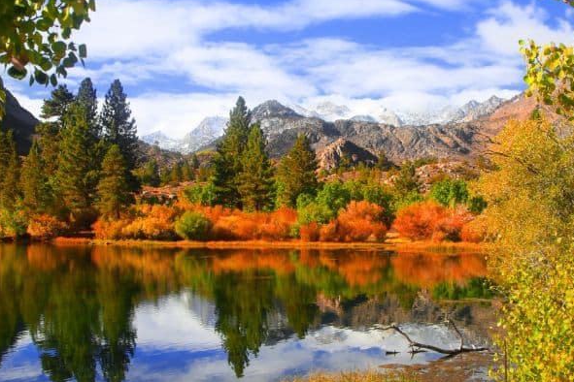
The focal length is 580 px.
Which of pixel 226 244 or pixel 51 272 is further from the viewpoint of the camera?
pixel 226 244

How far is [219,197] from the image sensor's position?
3110 inches

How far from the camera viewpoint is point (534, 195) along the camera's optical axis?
72.5 feet

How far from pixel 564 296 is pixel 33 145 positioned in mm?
78047

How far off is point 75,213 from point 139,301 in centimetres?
4379

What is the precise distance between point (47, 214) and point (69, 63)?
69.7 m

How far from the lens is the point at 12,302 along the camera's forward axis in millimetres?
28252

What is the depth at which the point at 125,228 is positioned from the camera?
66181mm

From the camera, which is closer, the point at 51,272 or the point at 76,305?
the point at 76,305

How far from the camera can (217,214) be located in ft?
235

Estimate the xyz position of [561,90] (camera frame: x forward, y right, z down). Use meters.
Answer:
(7.03, 3.39, -1.24)

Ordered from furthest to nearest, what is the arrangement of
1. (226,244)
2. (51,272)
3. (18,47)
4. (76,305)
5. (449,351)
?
(226,244)
(51,272)
(76,305)
(449,351)
(18,47)

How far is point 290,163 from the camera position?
261 ft

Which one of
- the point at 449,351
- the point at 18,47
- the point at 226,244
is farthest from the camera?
the point at 226,244

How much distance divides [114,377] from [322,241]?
51.5 metres

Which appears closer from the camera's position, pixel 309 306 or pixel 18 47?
pixel 18 47

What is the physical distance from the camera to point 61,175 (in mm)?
69990

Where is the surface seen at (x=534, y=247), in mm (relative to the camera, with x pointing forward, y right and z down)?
(20185, 8873, 2031)

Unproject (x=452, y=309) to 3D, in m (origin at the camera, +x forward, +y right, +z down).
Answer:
(26.39, 7.71, 5.55)

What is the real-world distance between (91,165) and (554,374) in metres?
71.0

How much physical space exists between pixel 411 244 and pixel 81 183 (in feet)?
127

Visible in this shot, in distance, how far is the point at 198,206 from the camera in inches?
2864

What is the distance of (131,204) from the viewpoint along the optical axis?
7019 centimetres
